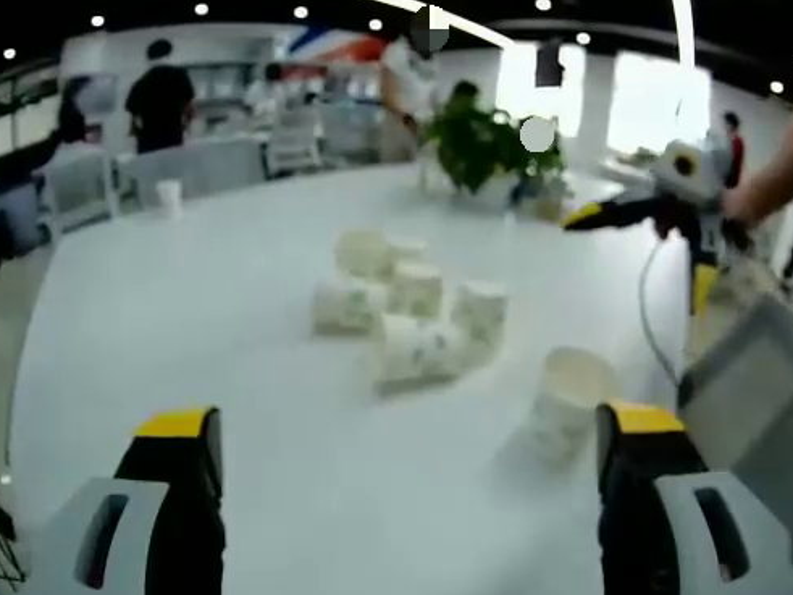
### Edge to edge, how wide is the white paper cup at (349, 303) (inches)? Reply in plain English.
Around 3.2 inches, I'd say.

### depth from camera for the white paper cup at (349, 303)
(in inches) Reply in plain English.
It's 15.3 inches away.

